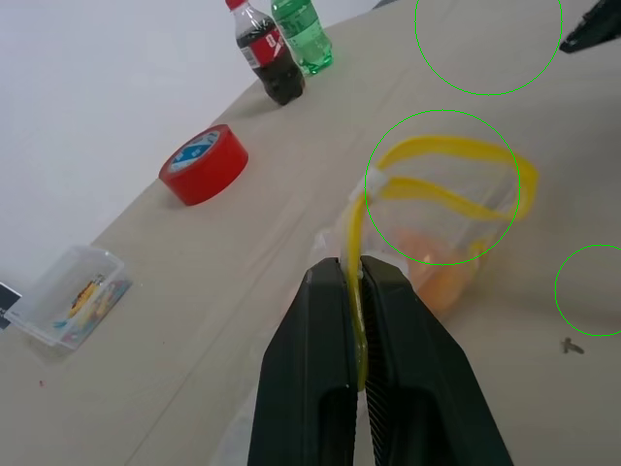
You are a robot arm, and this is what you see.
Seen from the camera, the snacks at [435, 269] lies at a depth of 204 mm.
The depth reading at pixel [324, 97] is 490 mm.
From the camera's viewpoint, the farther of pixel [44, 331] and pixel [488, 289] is pixel [44, 331].
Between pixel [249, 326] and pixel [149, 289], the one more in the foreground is pixel [249, 326].
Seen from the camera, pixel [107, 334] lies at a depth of 349 mm.
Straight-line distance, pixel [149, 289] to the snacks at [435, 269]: 279 mm.
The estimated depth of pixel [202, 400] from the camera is 233 mm.
